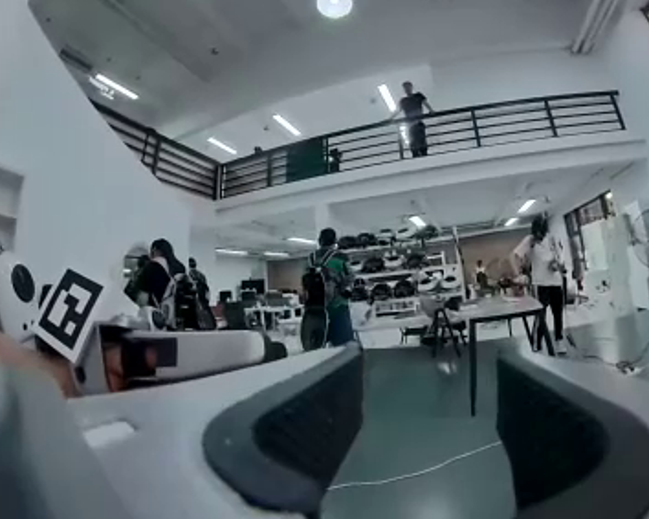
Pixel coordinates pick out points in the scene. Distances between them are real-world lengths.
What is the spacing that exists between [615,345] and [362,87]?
619.9cm

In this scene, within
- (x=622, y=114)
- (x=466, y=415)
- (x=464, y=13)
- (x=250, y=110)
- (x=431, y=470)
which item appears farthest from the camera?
(x=250, y=110)

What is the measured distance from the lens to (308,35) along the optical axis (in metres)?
4.993

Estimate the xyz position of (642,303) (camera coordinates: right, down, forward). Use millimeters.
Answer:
(4598, 920, 2397)

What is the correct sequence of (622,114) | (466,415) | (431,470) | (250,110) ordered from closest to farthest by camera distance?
1. (431,470)
2. (466,415)
3. (622,114)
4. (250,110)

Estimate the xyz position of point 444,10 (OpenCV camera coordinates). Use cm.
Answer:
(192.0, -479.0, 369.5)

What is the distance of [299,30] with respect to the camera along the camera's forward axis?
494.1 centimetres

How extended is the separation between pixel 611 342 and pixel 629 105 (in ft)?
12.738

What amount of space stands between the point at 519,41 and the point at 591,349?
532.8 cm

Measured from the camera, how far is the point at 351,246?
4589 millimetres

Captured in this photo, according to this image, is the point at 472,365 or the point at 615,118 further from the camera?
the point at 615,118

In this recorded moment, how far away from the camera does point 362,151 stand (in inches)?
185.35

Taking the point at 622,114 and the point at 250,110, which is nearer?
the point at 622,114

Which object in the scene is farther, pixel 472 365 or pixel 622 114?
pixel 622 114

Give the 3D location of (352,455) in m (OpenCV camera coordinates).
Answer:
(0.104, 1.293, 1.703)

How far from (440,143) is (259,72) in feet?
14.834

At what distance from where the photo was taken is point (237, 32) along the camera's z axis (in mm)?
5045

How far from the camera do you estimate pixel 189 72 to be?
6335mm

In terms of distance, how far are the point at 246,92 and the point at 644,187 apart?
828.6cm

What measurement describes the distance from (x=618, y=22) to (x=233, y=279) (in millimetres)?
11485

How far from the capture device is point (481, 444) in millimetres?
1391

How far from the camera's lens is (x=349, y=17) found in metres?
4.443

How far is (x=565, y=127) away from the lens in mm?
2950
